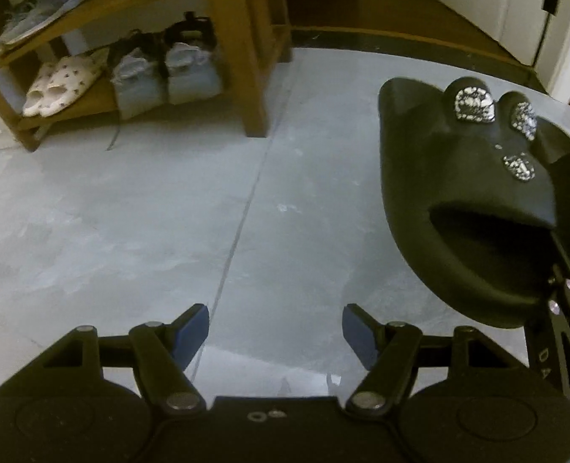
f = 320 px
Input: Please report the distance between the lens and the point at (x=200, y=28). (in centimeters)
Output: approx. 37.9 centimeters
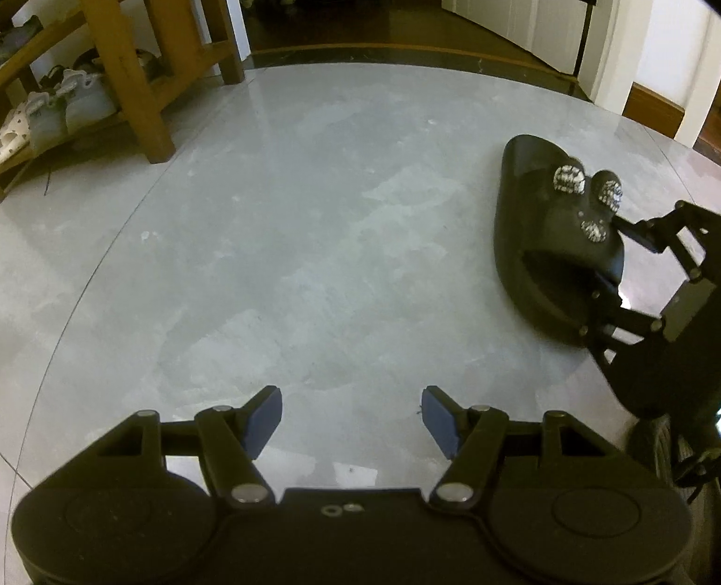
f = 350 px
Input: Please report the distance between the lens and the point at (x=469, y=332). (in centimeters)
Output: approx. 23.4 centimeters
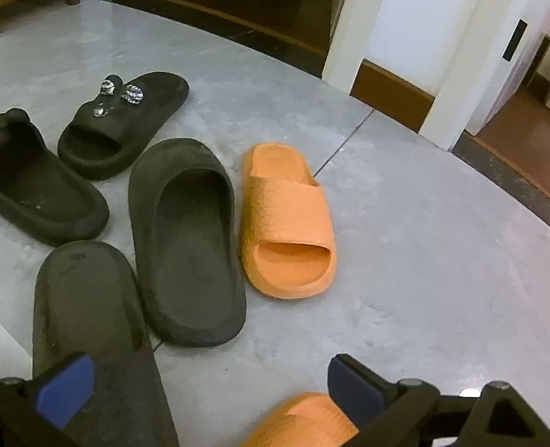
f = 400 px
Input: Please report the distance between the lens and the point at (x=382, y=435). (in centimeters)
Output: approx. 6.4 centimeters
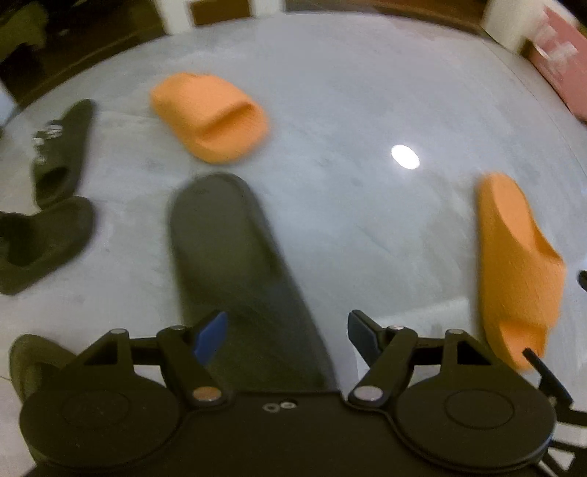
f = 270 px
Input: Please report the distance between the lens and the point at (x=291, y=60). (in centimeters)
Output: approx. 38.3 centimeters
